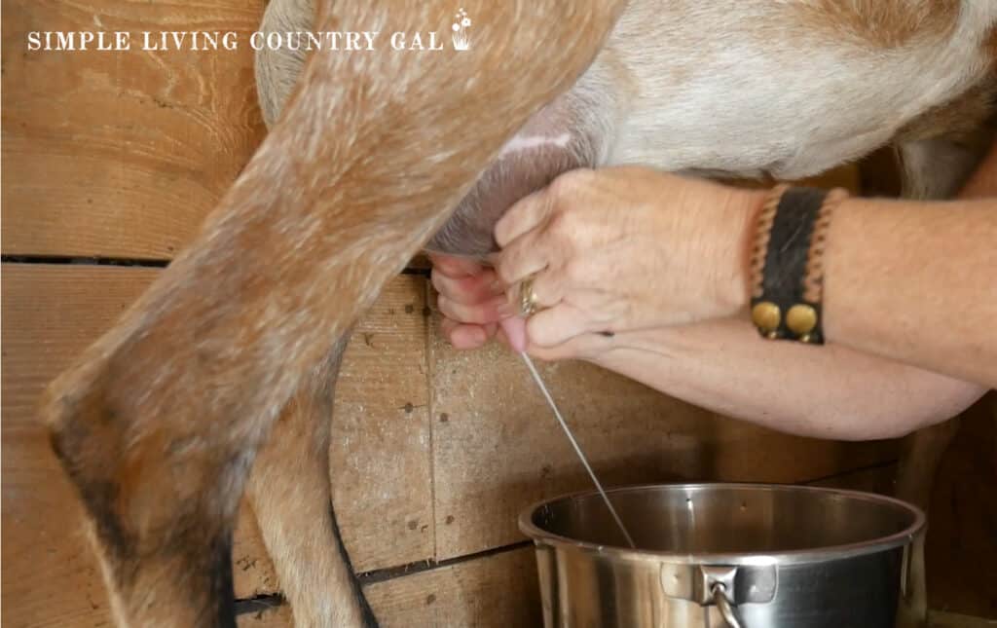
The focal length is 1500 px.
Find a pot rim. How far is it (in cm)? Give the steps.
Pixel: (719, 556)
Opposite edges: (522, 530), (919, 530)
Size in the image = 919 - 522 = 397 px
Physical size ~ 20.4 cm
Depth = focal length * physical size / size in the image = 1500 * 20.4 / 397 = 77.1 cm
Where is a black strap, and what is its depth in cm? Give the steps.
Pixel: (792, 257)
Opposite edges: (784, 337), (797, 187)
Size in the image = sqrt((797 - 784)**2 + (337 - 187)**2) = 151 px
Physical size ~ 6.7 cm
Depth = focal length * physical size / size in the image = 1500 * 6.7 / 151 = 66.6 cm
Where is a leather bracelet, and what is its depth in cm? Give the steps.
Pixel: (791, 263)
Opposite edges: (783, 337), (800, 187)
Size in the image = sqrt((800 - 783)**2 + (337 - 187)**2) = 151 px
Physical size ~ 6.8 cm
Depth = focal length * physical size / size in the image = 1500 * 6.8 / 151 = 67.5 cm
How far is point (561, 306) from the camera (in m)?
0.743
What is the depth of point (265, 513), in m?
0.813
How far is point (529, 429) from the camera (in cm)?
99.3
